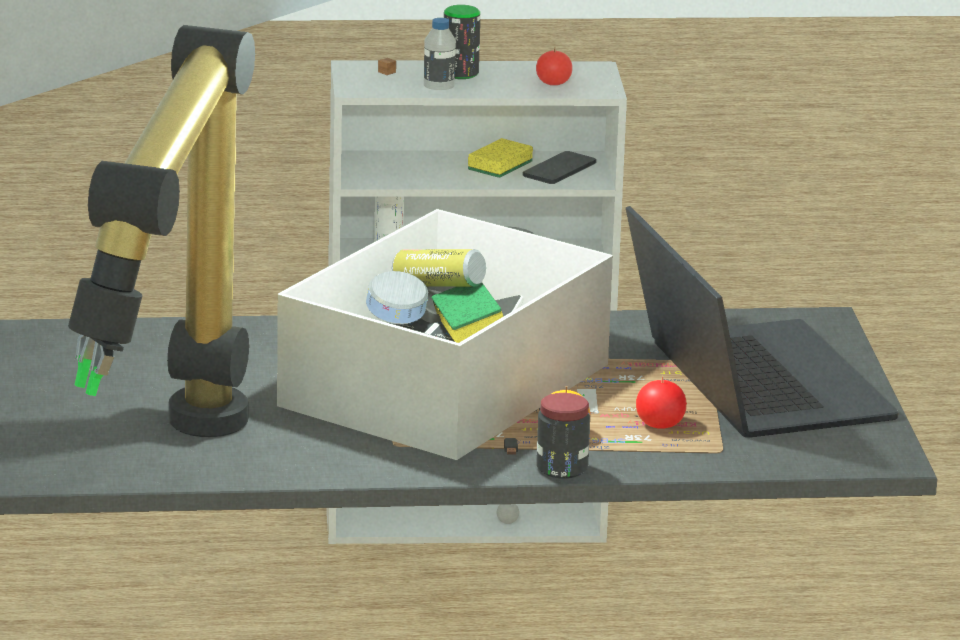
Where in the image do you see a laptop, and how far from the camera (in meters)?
[768, 355], 5.429 meters

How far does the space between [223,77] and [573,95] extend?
180.5cm

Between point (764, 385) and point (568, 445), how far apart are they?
0.418 metres

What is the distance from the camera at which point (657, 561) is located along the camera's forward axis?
693.7cm

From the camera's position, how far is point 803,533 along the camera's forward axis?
278.03 inches

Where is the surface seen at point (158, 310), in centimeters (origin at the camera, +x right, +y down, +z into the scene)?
(-68.3, -2.0, 796.1)

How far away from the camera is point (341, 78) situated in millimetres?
6718

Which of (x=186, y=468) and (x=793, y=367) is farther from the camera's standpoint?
(x=793, y=367)

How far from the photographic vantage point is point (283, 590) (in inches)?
267.25

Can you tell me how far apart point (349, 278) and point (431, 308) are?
0.127 metres

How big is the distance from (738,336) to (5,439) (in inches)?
43.30

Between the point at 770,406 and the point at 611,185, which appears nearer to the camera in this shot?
the point at 770,406

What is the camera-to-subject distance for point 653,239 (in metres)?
5.302

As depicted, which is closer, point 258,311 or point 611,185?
point 611,185

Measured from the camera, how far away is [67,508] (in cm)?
497.6

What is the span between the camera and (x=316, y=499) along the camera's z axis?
500.9 cm

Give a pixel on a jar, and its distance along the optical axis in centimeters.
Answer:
(563, 435), 502.6 centimeters

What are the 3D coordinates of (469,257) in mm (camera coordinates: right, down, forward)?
(-15, -88, 5274)

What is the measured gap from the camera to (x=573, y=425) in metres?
5.022
